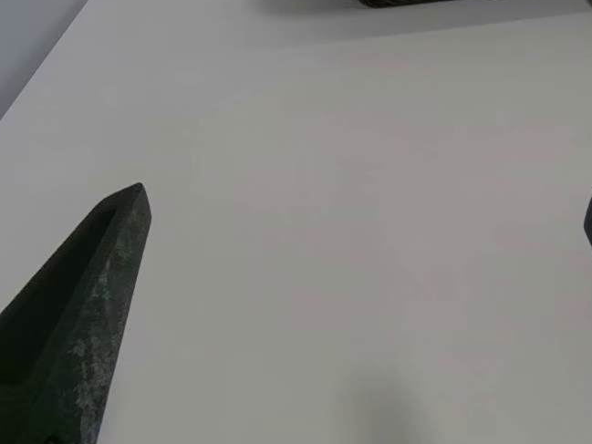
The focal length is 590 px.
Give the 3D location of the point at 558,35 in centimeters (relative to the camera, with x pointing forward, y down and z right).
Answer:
(37.9, -12.3, 17.3)

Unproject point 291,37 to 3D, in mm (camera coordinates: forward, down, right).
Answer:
(436, -136, -3)

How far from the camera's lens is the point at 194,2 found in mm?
522

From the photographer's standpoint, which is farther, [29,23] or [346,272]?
[29,23]

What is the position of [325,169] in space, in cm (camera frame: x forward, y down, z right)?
(30.9, -2.8, 1.6)

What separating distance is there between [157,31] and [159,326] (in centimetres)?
31.6

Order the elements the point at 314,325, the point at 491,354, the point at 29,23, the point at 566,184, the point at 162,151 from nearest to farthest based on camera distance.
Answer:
the point at 491,354
the point at 314,325
the point at 566,184
the point at 162,151
the point at 29,23

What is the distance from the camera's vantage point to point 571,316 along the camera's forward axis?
216mm

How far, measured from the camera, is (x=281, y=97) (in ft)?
1.22

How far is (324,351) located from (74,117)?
262 mm

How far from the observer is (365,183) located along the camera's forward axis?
0.29 m

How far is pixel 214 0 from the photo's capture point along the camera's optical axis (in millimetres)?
519

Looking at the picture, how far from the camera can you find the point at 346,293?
0.24 m

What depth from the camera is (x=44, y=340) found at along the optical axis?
8.0cm

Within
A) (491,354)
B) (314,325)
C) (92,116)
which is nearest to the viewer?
(491,354)

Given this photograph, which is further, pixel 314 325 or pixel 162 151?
pixel 162 151

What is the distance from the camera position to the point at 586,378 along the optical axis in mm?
196

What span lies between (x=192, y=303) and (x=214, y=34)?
0.917 ft

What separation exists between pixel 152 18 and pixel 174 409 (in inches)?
15.39

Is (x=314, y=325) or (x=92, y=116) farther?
(x=92, y=116)

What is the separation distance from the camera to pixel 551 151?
0.29m

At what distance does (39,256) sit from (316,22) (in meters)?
0.27

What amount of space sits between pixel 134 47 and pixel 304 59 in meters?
0.15
